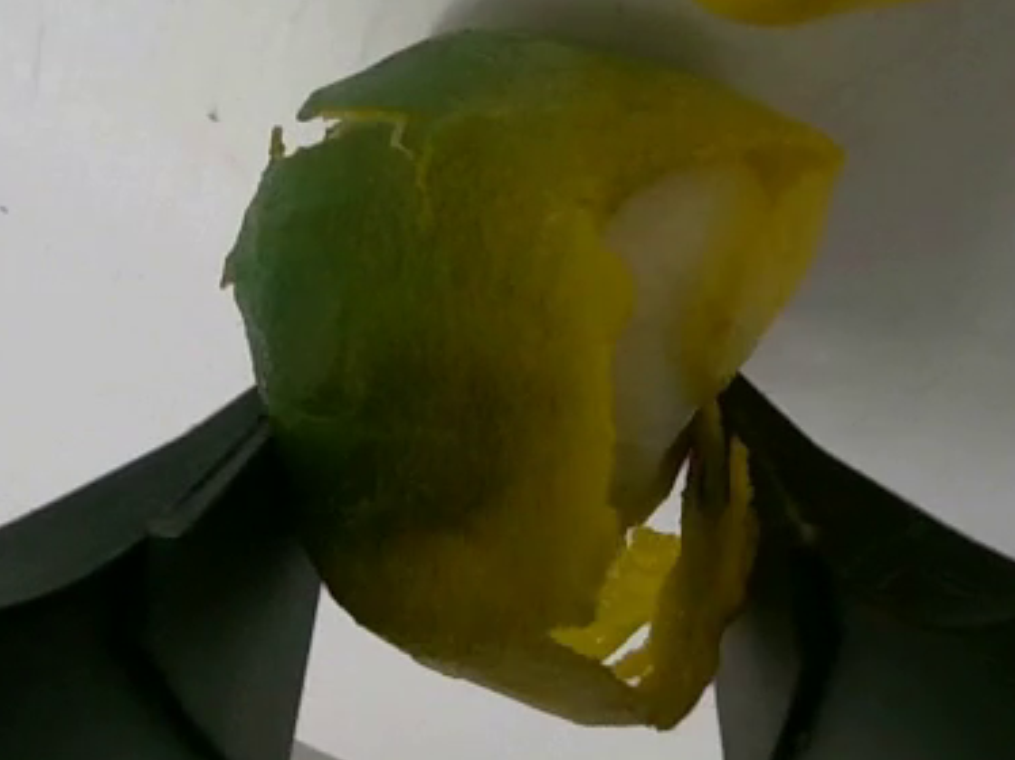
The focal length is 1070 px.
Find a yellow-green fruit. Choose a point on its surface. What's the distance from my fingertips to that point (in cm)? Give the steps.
Where the fingertips would meet: pixel (513, 383), depth ~ 14.9 cm
Yellow-green fruit: pixel (533, 245), depth ~ 9.2 cm
Forward = object depth - fingertip depth = 9.2 - 14.9 = -5.7 cm
Right of the fingertips ~ 0.4 cm
Down from the fingertips ~ -1.8 cm
Distance = sqrt(forward**2 + right**2 + down**2) = sqrt((-5.7)**2 + 0.4**2 + (-1.8)**2) = 6.0 cm
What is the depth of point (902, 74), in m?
0.127
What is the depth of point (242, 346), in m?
0.211
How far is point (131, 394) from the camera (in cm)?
23.9
